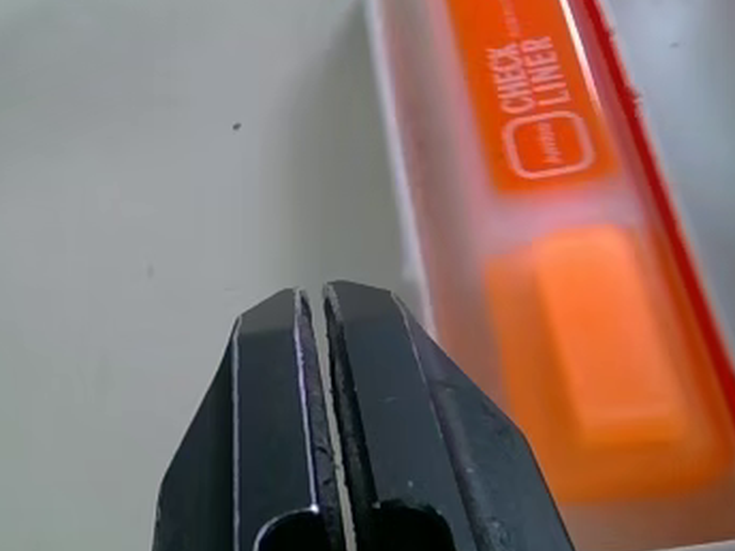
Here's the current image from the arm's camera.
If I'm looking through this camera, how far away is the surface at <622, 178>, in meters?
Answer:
Approximately 0.129 meters.
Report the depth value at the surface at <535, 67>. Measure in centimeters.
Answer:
Around 14.0 centimeters.
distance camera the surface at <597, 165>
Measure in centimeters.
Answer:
It's 13.0 centimeters away.
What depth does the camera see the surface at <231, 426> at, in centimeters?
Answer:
I'd estimate 7.3 centimeters.
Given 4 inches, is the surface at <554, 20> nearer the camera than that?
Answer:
No
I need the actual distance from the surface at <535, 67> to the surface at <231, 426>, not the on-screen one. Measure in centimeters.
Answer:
About 9.1 centimeters.
